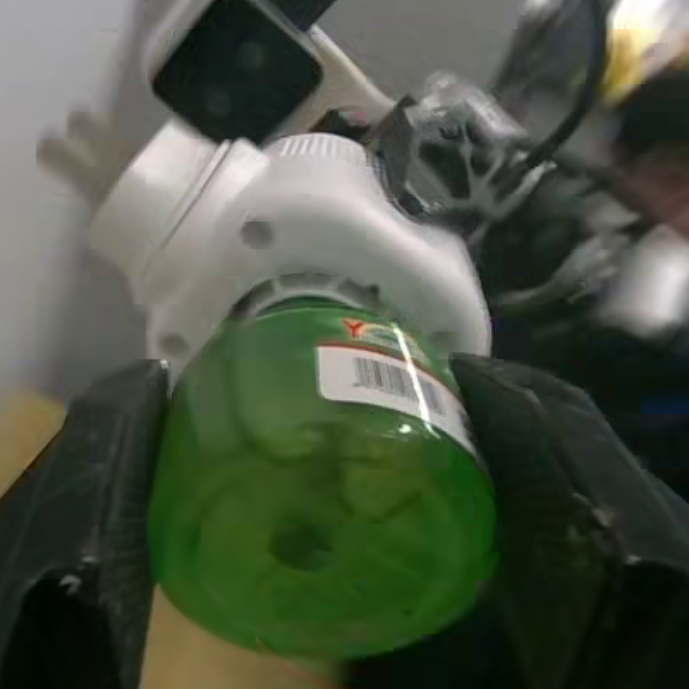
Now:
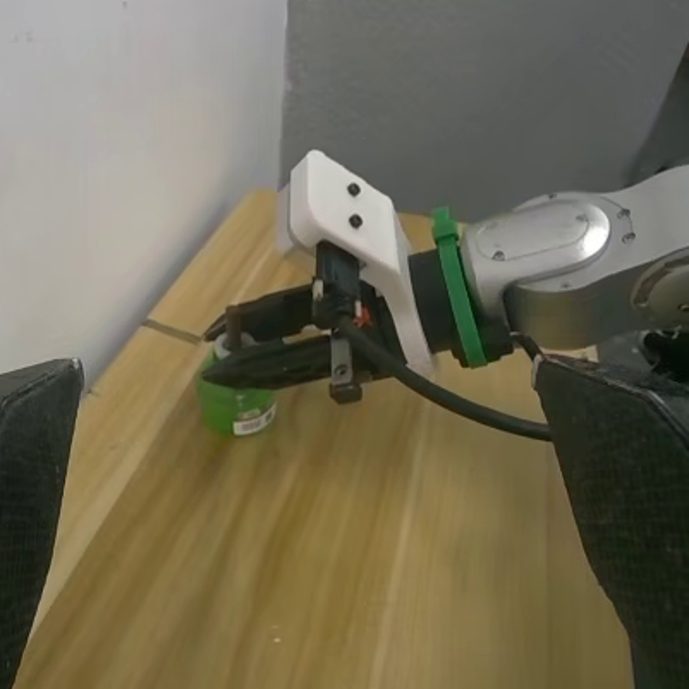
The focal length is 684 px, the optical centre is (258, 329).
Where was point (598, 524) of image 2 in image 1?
on the gripper
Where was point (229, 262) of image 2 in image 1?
hidden
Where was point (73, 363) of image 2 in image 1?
on the gripper
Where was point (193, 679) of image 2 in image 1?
out of view
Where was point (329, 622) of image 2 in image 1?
out of view
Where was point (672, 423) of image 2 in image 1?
on the gripper
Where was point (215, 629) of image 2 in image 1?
out of view
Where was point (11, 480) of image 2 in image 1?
on the gripper
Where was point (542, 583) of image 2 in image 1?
out of view
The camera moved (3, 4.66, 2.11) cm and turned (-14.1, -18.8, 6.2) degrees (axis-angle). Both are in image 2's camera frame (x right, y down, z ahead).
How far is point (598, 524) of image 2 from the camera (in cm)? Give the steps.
Match in image 1: it moves with the camera, so can't triangulate
Depth: about 8.5 cm
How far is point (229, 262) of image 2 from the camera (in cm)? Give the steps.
Match in image 1: hidden, so can't triangulate
Depth: about 51.7 cm
